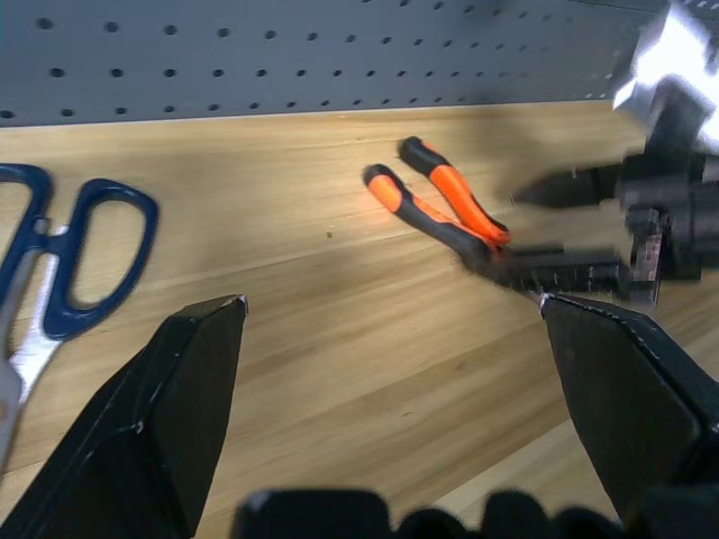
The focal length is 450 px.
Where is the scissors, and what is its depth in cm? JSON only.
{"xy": [58, 320], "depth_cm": 18.3}
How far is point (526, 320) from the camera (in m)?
0.278
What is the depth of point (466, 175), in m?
0.315
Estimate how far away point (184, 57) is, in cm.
21.2
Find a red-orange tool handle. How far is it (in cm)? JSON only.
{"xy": [383, 182], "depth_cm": 27.0}
